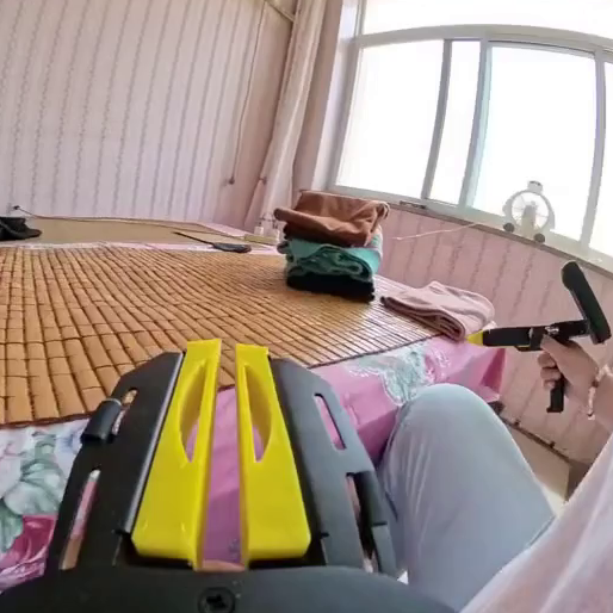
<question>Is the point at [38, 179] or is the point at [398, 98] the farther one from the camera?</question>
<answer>The point at [398, 98]</answer>
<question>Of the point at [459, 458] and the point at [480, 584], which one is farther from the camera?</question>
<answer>The point at [459, 458]</answer>
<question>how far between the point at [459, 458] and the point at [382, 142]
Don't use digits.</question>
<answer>Two hundred fifty-four centimetres</answer>
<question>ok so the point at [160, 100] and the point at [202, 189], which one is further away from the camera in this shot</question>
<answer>The point at [202, 189]</answer>
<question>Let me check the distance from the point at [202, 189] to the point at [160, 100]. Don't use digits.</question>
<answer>Seventy-five centimetres</answer>
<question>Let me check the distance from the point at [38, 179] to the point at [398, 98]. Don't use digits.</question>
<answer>Two hundred fifty-nine centimetres</answer>
